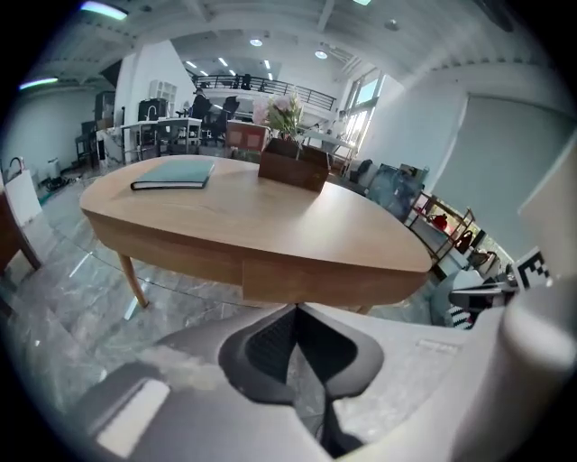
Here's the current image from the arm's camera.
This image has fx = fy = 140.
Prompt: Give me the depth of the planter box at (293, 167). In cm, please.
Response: By my estimate, the planter box at (293, 167) is 34.5 centimeters from the camera.

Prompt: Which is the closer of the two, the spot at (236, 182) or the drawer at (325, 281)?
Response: Out of the spot at (236, 182) and the drawer at (325, 281), closest to the camera is the drawer at (325, 281).

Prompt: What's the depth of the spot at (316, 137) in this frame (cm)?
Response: The picture puts the spot at (316, 137) at a depth of 243.5 centimeters.

